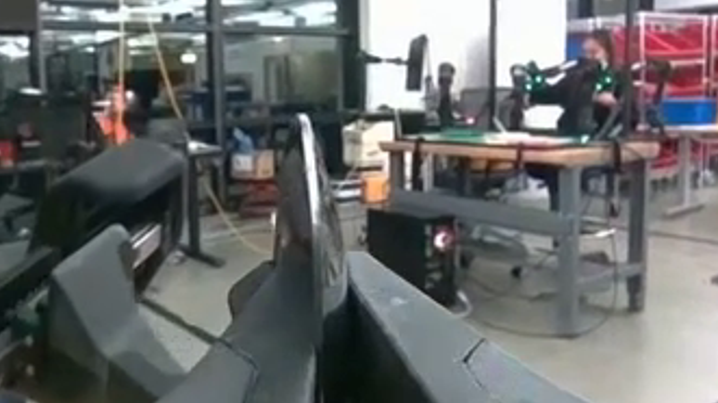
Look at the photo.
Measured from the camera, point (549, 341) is 3.22m away.
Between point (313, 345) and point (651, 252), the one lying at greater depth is point (651, 252).
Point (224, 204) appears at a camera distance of 5.36m.
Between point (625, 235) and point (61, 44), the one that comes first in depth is point (625, 235).
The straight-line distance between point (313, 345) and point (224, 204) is 5.39m.
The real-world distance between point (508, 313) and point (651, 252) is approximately 1.56m.
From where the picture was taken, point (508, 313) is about 3.59m away.
